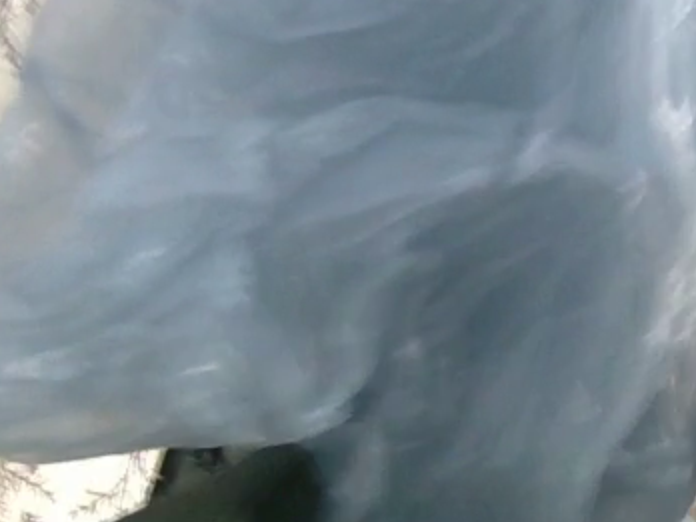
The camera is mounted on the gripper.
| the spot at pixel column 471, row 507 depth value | 10.0 centimetres |
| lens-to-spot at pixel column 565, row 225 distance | 9.0 centimetres |
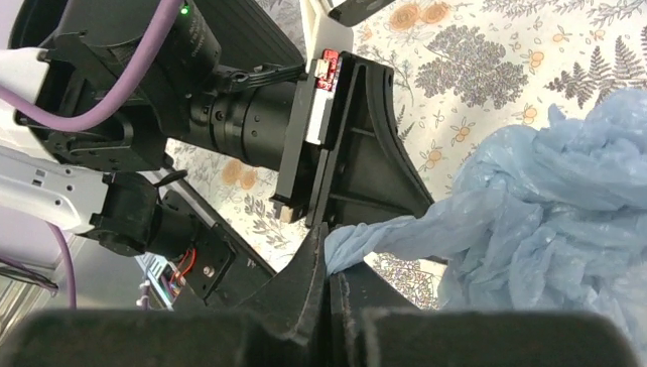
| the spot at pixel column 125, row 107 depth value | 26.8 centimetres |
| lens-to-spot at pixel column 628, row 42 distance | 36.0 centimetres |
